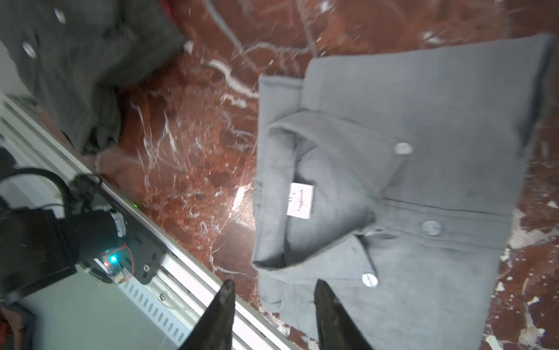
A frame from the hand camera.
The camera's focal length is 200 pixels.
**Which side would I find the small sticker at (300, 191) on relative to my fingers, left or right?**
Right

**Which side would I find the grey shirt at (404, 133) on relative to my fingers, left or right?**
Right

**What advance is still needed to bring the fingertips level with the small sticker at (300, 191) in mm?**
About 113 millimeters

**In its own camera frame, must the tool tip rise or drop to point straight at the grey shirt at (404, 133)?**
Up

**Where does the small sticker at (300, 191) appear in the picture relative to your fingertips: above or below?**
Above

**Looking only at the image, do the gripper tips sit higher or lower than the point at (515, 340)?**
Higher

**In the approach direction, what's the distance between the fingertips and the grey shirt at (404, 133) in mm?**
About 103 millimeters

